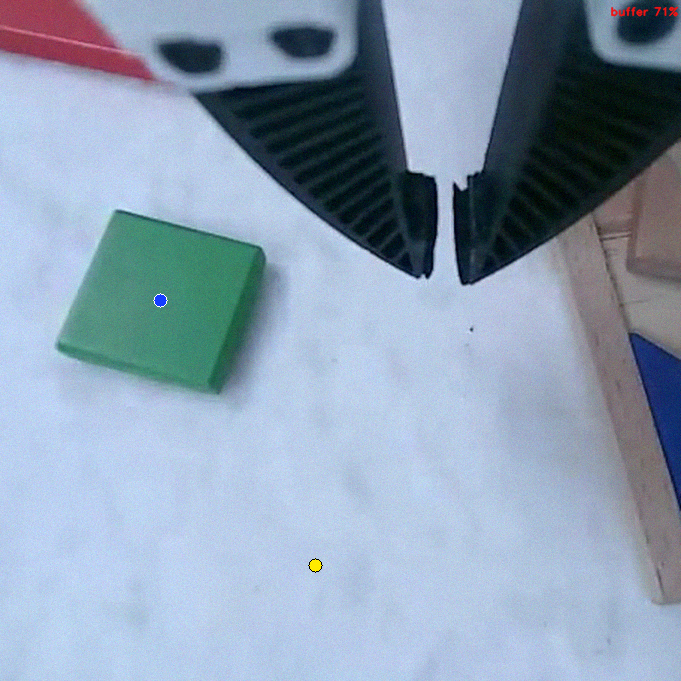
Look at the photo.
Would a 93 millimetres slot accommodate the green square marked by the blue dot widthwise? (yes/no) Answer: yes
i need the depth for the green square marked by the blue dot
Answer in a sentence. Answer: Judging by eye, the green square marked by the blue dot is 151 millimetres from the camera.
